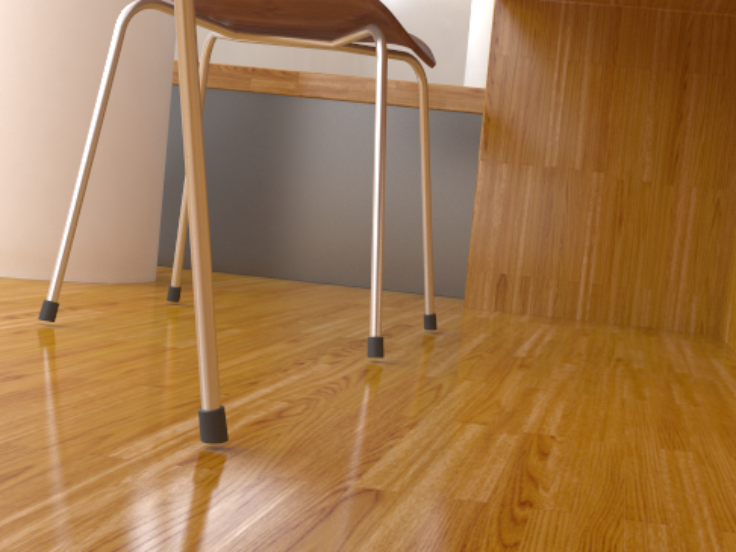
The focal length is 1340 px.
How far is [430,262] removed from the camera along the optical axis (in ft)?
5.90

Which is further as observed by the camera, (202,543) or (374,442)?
(374,442)

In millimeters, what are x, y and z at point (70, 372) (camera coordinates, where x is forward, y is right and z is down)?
(1145, -247, 81)

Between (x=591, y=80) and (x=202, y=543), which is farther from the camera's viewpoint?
(x=591, y=80)

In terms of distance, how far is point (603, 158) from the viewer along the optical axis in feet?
7.61

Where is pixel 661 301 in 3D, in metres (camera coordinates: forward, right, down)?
(2.31, 0.51, 0.04)

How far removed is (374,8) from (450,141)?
1167 mm

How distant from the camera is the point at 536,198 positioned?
2344 millimetres

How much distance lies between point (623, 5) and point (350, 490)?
170 centimetres

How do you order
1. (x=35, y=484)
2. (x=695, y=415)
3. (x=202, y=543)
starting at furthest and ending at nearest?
(x=695, y=415), (x=35, y=484), (x=202, y=543)

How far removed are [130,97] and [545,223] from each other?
73 cm

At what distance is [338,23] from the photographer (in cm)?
155

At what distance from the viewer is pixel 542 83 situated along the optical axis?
2335 mm

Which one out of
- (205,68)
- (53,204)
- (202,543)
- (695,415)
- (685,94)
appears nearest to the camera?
(202,543)

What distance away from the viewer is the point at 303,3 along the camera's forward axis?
1486mm

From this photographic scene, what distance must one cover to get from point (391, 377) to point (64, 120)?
979 mm

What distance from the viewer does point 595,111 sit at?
2320 millimetres

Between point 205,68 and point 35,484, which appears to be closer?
point 35,484

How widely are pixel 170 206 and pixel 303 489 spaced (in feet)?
6.61

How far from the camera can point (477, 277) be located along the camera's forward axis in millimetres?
2369

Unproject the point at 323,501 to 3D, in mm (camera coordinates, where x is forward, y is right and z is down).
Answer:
(740, -24, 124)

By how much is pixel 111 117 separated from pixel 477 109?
77cm

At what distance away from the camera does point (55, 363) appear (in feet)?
3.91
